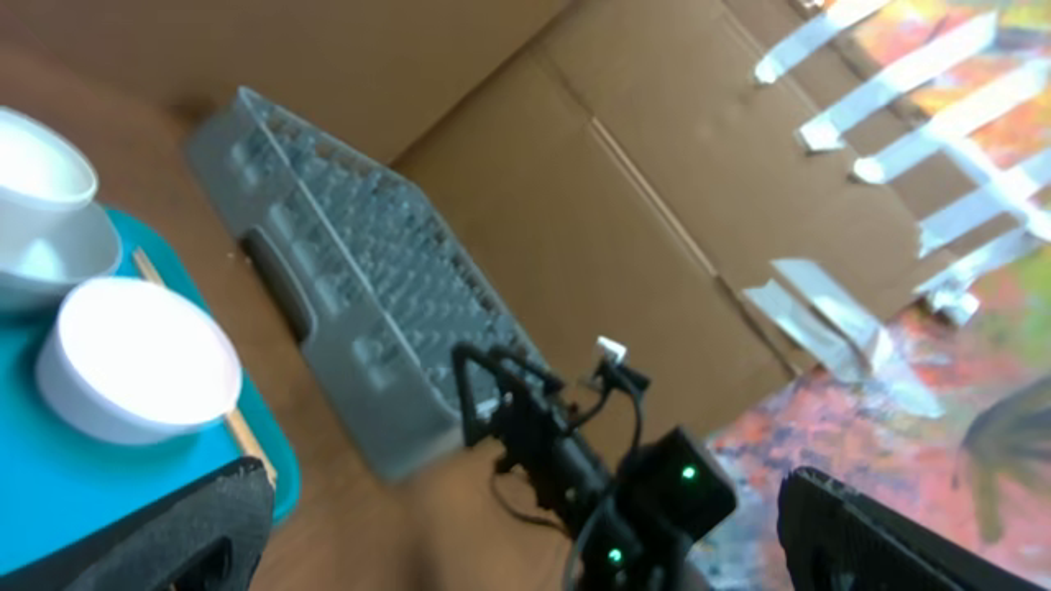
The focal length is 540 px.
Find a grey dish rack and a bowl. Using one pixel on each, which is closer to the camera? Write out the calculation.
Grey dish rack: at (406, 288), depth ≈ 75.8 cm
Bowl: at (137, 363), depth ≈ 33.7 cm
Compare the depths: 33.7 < 75.8
Answer: bowl
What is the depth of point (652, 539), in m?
0.393
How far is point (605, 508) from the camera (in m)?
0.399
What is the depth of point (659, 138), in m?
0.961
